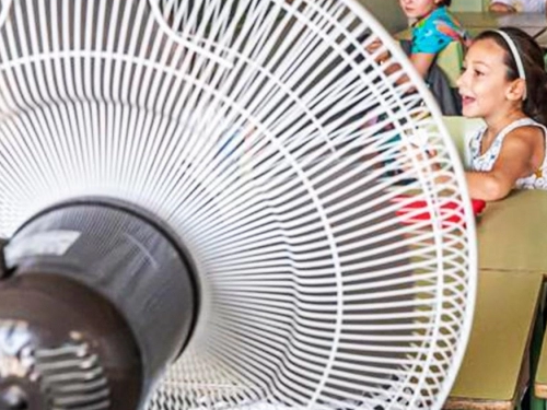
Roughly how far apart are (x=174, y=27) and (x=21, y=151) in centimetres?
11

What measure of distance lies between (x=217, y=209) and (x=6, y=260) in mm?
114

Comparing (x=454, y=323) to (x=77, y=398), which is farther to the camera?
(x=454, y=323)

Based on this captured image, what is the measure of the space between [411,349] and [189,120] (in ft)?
0.53

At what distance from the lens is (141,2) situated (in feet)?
1.79

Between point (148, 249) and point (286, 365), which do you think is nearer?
point (148, 249)

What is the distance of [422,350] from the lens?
59 centimetres

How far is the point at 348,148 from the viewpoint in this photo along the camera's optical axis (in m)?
0.56

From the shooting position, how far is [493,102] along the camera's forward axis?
2483 mm

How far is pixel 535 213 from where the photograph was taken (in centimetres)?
214

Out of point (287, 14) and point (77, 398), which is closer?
point (77, 398)

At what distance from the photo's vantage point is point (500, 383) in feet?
4.70

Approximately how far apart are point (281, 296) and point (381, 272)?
55mm

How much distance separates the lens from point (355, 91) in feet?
1.79

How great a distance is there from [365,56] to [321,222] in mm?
89

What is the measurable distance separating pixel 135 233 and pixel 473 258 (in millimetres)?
159

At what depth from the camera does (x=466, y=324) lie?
56 centimetres

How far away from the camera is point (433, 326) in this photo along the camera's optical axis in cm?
58

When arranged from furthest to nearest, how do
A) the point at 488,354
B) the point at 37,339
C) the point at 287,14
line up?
the point at 488,354 > the point at 287,14 > the point at 37,339

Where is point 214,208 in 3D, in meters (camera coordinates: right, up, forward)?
(-0.03, 0.00, 0.57)

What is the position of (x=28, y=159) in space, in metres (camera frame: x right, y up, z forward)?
(-0.12, 0.02, 0.60)

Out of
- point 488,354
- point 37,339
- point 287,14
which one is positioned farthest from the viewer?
point 488,354

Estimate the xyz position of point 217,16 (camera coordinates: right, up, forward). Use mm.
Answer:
(-25, 87, 542)
